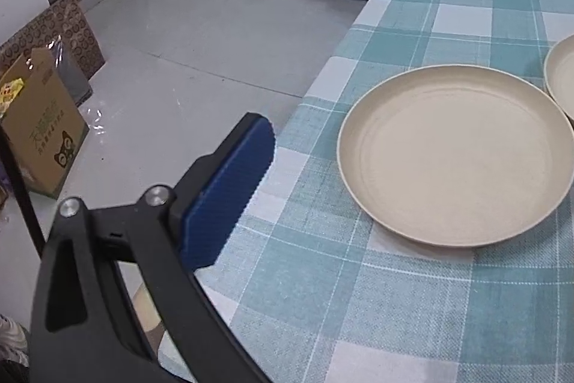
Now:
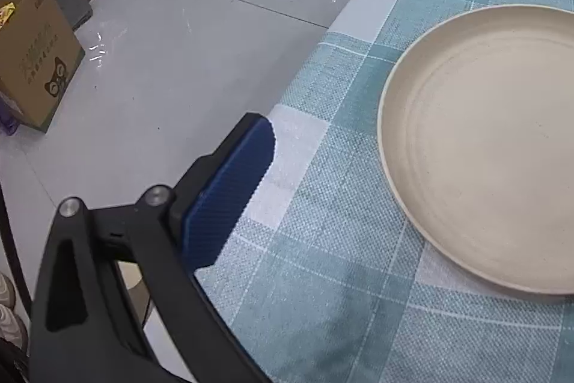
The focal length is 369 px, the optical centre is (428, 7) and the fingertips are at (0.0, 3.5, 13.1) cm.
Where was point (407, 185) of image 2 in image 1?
[360, 188]
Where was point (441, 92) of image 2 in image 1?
[382, 130]
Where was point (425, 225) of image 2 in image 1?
[374, 211]
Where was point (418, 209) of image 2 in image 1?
[368, 202]
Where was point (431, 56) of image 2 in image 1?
[375, 106]
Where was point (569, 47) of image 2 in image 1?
[479, 92]
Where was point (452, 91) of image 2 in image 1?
[390, 128]
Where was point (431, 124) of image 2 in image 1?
[376, 150]
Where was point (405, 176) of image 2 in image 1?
[358, 182]
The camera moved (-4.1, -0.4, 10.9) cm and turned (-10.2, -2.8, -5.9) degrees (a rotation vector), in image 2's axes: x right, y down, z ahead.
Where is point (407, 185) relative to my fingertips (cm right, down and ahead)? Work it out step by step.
In image 1: (360, 188)
Lens distortion: too large to triangulate
Depth by eye ≈ 17.2 cm
Right of the camera ≈ -1.1 cm
Down from the camera ≈ 9.1 cm
Offset = (right, down, depth) - fingertips = (-1.1, 9.1, 17.2) - (0.0, 3.5, 13.1) = (-1.1, 5.6, 4.1) cm
Is that point where the fingertips would close? no
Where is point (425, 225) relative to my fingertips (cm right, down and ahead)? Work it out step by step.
In image 1: (374, 211)
Lens distortion: noticeable, but triangulation still works here
With the camera's turn undone = (374, 211) rotated by (10.2, 2.8, 5.9) degrees = (380, 126)
Shift in y = 126 - 225 = -99 px
Pixels from centre = 126 - 7 = 119 px
Depth = (focal length · move down - pixels from centre · move ahead) / shift = (369 · (-0.4) - 119 · 10.9) / (-99) = (-147.6 - 1297.1) / (-99) = -1444.7 / (-99) = 14.6 cm
Right of the camera ≈ -0.1 cm
Down from the camera ≈ 9.9 cm
Offset = (right, down, depth) - fingertips = (-0.1, 9.9, 14.6) - (0.0, 3.5, 13.1) = (-0.1, 6.4, 1.5) cm
Is that point where the fingertips would close? no
